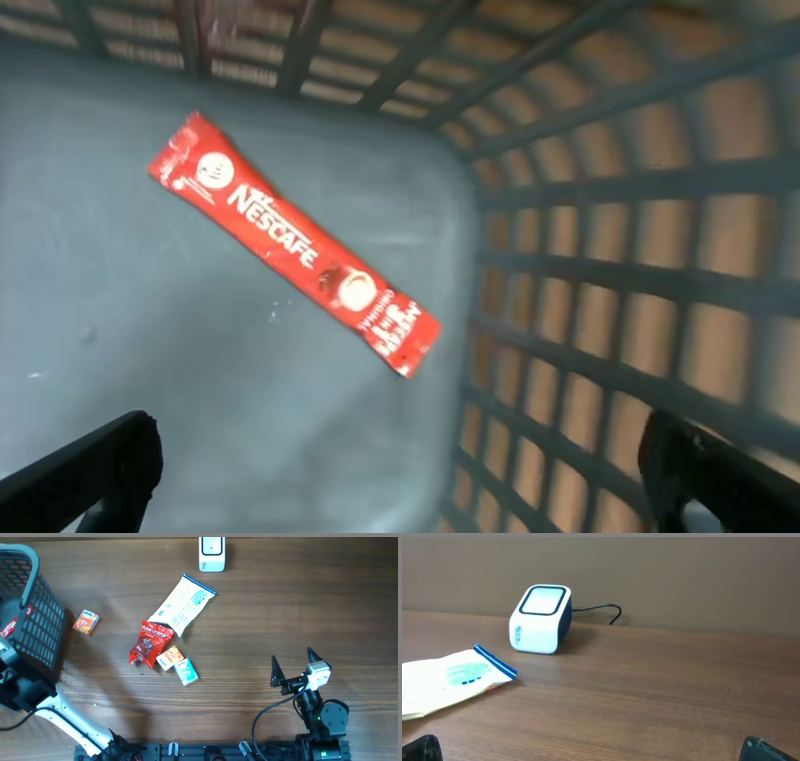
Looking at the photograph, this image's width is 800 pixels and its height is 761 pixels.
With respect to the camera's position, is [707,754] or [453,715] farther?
[453,715]

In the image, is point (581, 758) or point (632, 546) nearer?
point (581, 758)

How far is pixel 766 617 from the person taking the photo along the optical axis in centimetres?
57.7

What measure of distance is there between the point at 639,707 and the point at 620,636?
21.0cm

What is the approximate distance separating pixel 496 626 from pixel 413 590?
0.26 meters

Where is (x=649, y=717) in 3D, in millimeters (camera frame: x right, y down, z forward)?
(59, 84, 384)

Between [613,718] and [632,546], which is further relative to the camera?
[632,546]

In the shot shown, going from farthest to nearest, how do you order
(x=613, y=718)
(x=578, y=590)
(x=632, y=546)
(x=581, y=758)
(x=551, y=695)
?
(x=578, y=590)
(x=632, y=546)
(x=551, y=695)
(x=613, y=718)
(x=581, y=758)

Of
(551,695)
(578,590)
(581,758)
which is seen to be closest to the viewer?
(581,758)

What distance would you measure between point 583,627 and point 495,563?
0.23 m

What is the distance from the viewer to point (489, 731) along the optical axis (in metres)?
0.36

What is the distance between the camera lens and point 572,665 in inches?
19.49

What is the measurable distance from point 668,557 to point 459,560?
0.44 meters

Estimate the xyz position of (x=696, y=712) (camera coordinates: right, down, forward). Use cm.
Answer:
(11.9, 8.0, 39.3)

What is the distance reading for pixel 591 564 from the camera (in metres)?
0.60

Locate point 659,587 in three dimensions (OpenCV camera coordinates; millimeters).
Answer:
(112, -117, 591)

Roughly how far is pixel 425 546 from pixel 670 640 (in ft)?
1.83

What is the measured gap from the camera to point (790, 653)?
52.1 centimetres

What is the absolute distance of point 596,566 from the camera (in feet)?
1.96

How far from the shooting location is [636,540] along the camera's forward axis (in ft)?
1.83

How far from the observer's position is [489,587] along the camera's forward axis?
2.186 feet

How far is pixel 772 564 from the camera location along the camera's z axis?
1.745 feet

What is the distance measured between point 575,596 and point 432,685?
32.9 centimetres
